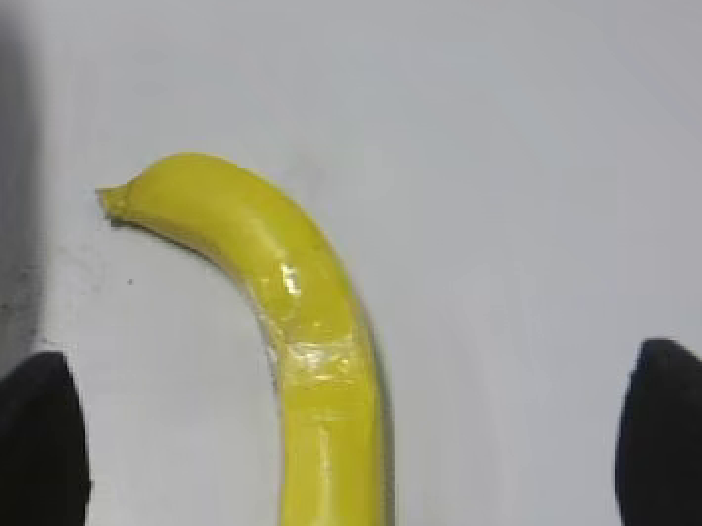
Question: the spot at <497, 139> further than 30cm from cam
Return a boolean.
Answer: true

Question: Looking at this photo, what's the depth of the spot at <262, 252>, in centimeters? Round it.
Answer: 32cm

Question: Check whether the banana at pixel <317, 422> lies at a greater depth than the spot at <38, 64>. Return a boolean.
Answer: false

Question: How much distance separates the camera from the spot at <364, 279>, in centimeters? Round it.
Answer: 35cm

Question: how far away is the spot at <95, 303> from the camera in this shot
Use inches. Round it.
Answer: 14in

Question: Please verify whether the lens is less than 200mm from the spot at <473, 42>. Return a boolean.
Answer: false

